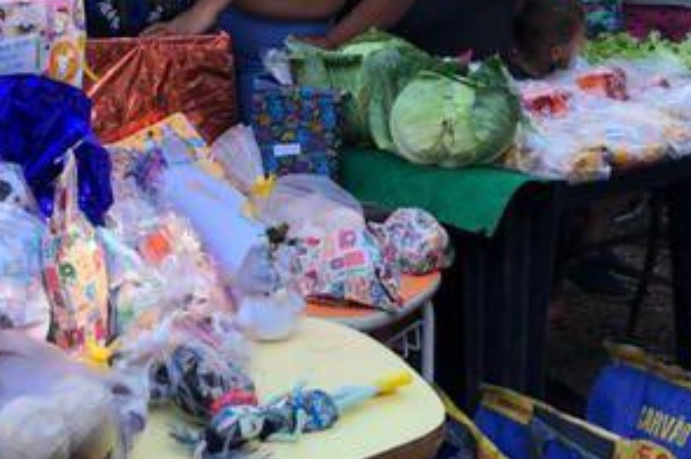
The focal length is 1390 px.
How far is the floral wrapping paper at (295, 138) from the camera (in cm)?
294.7
